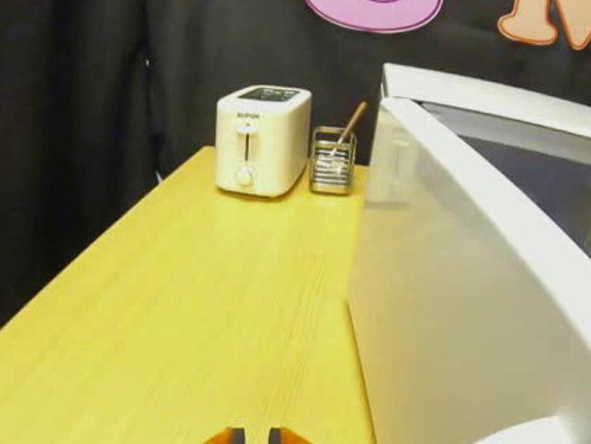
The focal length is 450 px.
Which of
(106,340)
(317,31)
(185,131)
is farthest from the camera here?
(185,131)

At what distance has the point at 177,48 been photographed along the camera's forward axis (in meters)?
0.818

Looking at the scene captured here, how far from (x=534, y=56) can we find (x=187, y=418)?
844 mm

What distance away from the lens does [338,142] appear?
0.722 metres

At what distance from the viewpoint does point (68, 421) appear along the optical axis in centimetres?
29.9

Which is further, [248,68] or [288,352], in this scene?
[248,68]

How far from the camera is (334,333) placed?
43.7 centimetres

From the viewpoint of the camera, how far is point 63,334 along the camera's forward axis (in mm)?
389

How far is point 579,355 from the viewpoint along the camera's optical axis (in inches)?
4.63

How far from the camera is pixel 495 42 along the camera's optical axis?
2.315ft

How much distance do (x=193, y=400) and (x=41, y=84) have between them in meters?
0.582

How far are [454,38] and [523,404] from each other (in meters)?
0.775

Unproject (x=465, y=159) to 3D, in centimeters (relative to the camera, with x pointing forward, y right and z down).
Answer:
(25.4, 10.3, -4.4)

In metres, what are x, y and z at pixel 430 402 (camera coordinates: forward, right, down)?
(0.225, 0.079, 0.114)

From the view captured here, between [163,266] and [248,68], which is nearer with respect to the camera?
[163,266]

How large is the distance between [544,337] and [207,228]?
0.511 m

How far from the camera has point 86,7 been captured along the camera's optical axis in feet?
2.129
